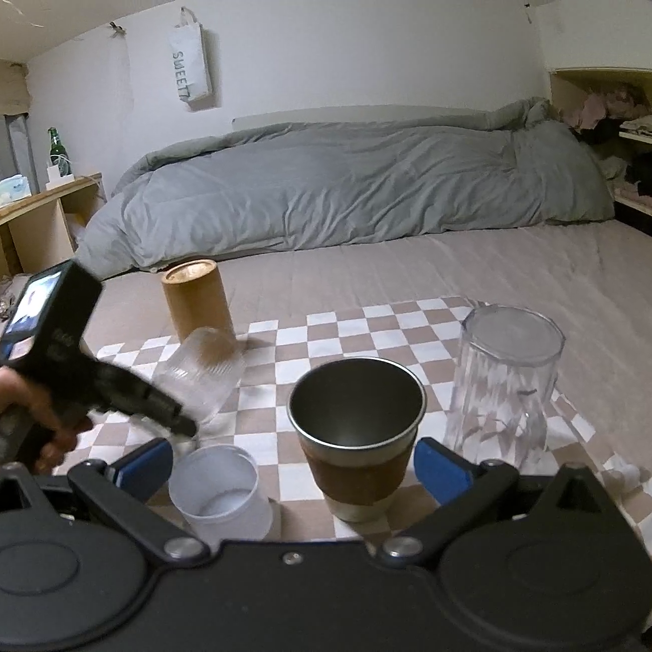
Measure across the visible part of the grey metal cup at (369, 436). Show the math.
True size ≈ 10.0 cm
Endpoints: (338, 360), (394, 494)
Size in the image = √((394 − 338)² + (494 − 360)²) = 145 px
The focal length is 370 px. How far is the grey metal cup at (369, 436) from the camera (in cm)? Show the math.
Depth = focal length × true size / size in the image = 370 × 10.0 / 145 = 25.5 cm
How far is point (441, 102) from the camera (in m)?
1.164
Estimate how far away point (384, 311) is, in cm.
51.2
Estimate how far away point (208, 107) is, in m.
1.153
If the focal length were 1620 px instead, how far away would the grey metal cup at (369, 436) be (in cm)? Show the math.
Depth = focal length × true size / size in the image = 1620 × 10.0 / 145 = 111.7 cm
